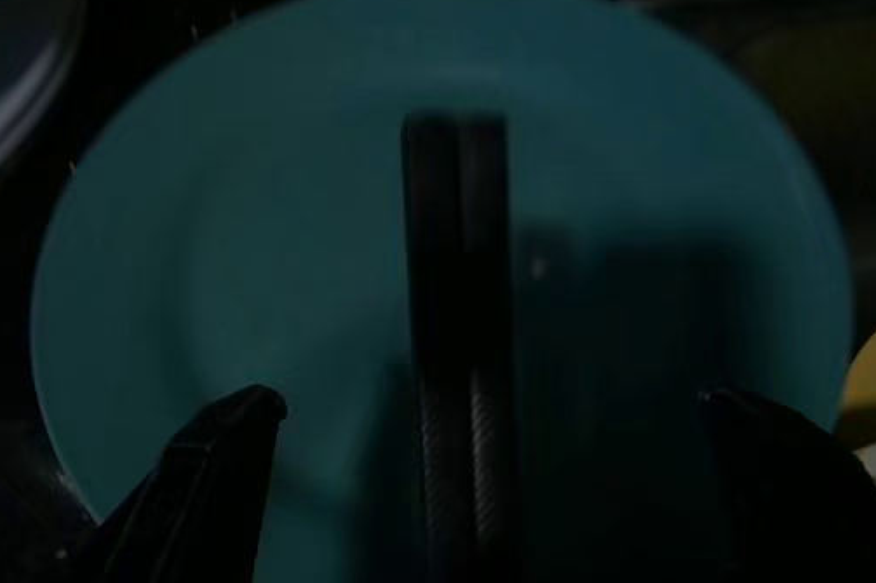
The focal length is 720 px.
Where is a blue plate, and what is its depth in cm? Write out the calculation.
Position in the image: (300, 232)
Edge pixels: (32, 332), (850, 297)
Apparent size = sqrt((850 - 32)^2 + (332 - 297)^2) = 819 px
True size ≈ 21.4 cm
Depth = focal length * true size / apparent size = 720 * 21.4 / 819 = 18.8 cm
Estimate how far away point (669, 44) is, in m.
0.216
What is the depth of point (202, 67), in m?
0.220
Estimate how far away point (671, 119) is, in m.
0.211
